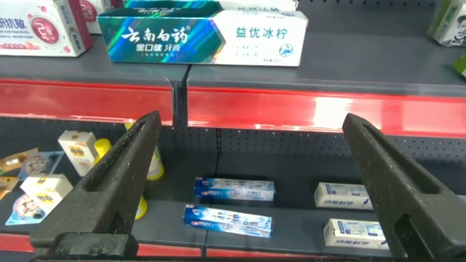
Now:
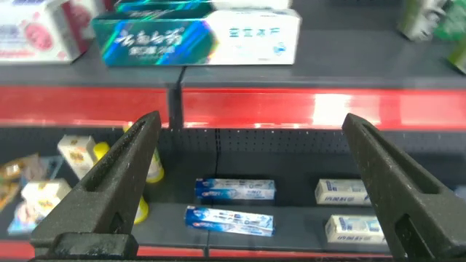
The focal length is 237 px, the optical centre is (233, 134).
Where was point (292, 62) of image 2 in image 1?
[297, 64]
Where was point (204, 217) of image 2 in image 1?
[202, 217]
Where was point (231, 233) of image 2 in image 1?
[229, 233]
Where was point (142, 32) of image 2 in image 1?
[148, 29]
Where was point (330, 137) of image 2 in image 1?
[331, 141]
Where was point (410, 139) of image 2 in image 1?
[410, 145]
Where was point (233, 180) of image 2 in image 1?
[232, 180]
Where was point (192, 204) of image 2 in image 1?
[191, 202]
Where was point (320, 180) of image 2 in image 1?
[320, 183]
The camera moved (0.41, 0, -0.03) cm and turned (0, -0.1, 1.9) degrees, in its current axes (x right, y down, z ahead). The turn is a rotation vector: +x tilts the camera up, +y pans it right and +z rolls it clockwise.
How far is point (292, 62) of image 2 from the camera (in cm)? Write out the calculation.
In image 1: (297, 64)
Lens distortion: small
With the camera's turn undone = (297, 64) rotated by (0, 0.1, -1.9) degrees = (295, 62)
Disparity in x = 295 − 292 = 3 px, too small to triangulate
Estimated depth ≈ 25.8 cm
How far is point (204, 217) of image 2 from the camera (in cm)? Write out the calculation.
In image 1: (202, 217)
Lens distortion: small
With the camera's turn undone = (202, 217) rotated by (0, 0.1, -1.9) degrees = (205, 218)
Disparity in x = 205 − 204 = 1 px, too small to triangulate
Estimated depth ≈ 52.6 cm
